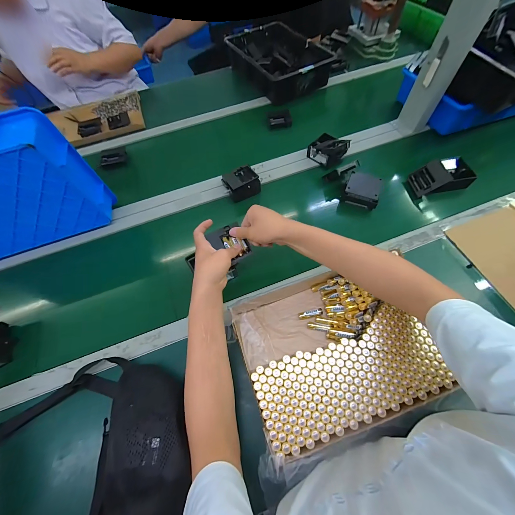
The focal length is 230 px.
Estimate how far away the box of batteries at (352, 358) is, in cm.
43.4
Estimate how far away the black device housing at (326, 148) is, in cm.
68.2
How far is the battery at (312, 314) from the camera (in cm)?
47.8
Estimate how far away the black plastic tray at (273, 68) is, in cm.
93.0
